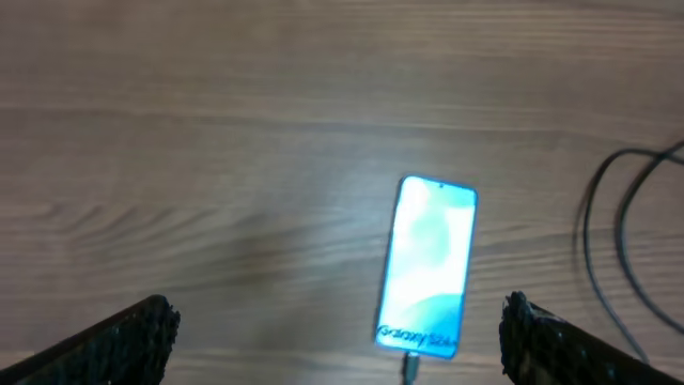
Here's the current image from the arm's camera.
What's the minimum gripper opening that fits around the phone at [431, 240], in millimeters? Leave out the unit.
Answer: 75
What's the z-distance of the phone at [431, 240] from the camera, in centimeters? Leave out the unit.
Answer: 33
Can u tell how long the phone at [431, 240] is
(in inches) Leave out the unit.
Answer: 6
